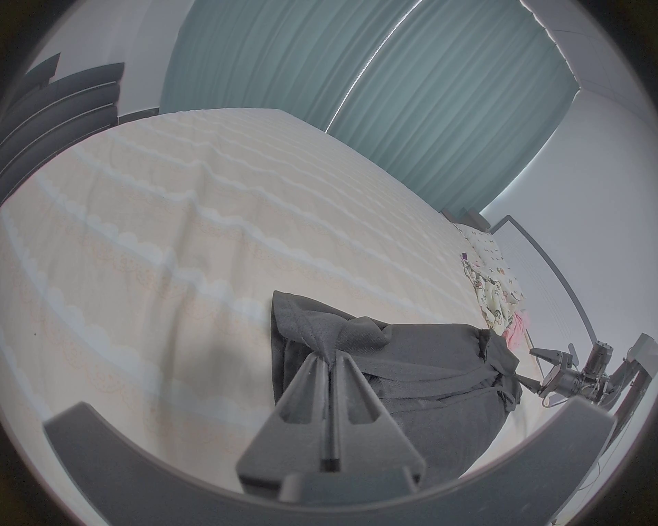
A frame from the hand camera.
1. How far does the camera sit from point (424, 134)? (Unit: metres)
Approximately 1.125 m.
2. Quick one: depth of point (220, 162)? (Unit: metres)
Approximately 0.218 m.
3. Of point (163, 247) and point (219, 118), which lies nearer to the camera?
Point (163, 247).
4. When you look at this picture and think about how far things are from the camera, which would you say is nearer, point (223, 116) or point (408, 164)?
Point (223, 116).
5. What depth would a depth sensor at the camera report for point (290, 171)? (Unit: metres)
Approximately 0.311 m.
6. how far apart point (290, 171) and point (163, 247)
(Unit: metres)
Approximately 0.265 m.
